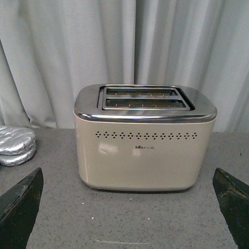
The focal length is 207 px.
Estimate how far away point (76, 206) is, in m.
0.396
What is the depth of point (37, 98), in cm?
58.1
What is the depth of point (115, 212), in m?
0.385
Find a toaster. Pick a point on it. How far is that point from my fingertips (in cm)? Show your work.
Where the fingertips would meet: pixel (123, 173), depth: about 10.0 cm
Toaster: pixel (143, 150), depth: about 36.2 cm
Forward = object depth - fingertip depth = 36.2 - 10.0 = 26.2 cm
Right of the fingertips: about 5.6 cm
Down from the fingertips: about 1.9 cm
Straight-line distance = sqrt(forward^2 + right^2 + down^2) = sqrt(26.2^2 + 5.6^2 + 1.9^2) = 26.9 cm
